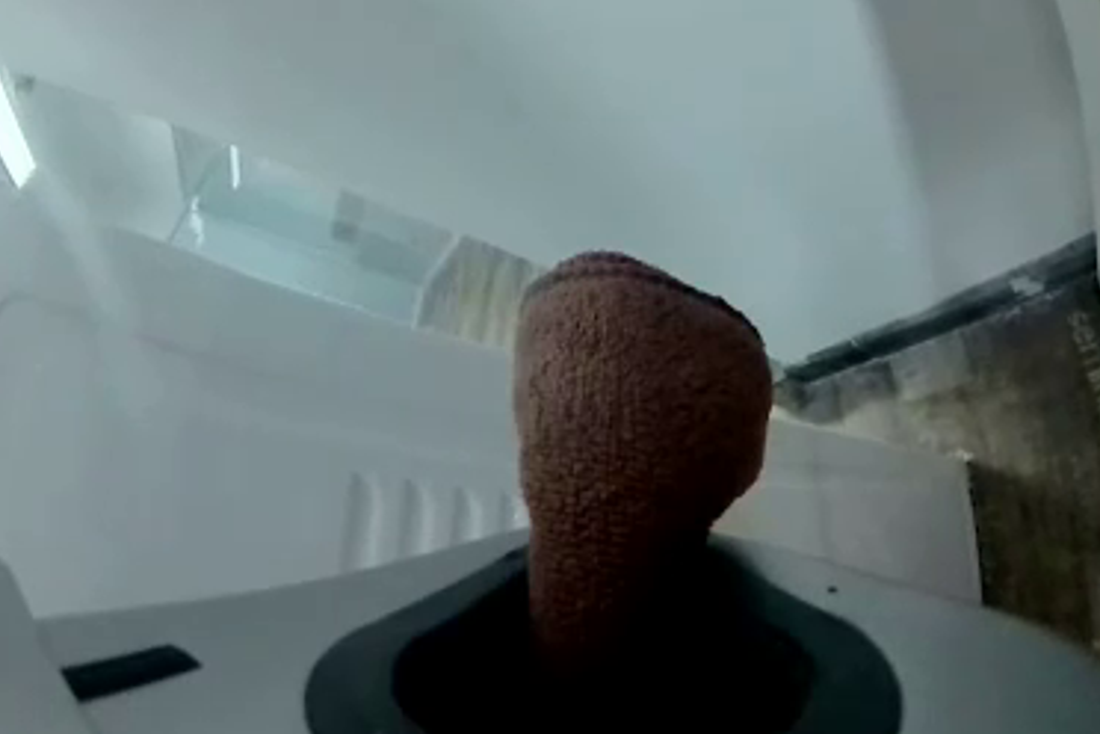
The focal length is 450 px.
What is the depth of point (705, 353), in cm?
9.2
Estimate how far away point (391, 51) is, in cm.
23.8
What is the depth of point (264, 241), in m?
3.311
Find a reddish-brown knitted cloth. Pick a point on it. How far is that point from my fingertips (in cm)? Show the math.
Where the fingertips would meet: pixel (583, 518), depth ≈ 10.7 cm
Reddish-brown knitted cloth: pixel (643, 380), depth ≈ 8.6 cm
Ahead = object depth − fingertip depth = 8.6 − 10.7 = -2.1 cm
Right of the fingertips ≈ 1.3 cm
Down from the fingertips ≈ -3.9 cm
Total distance = √(ahead² + right² + down²) = √((-2.1)² + 1.3² + (-3.9)²) = 4.6 cm
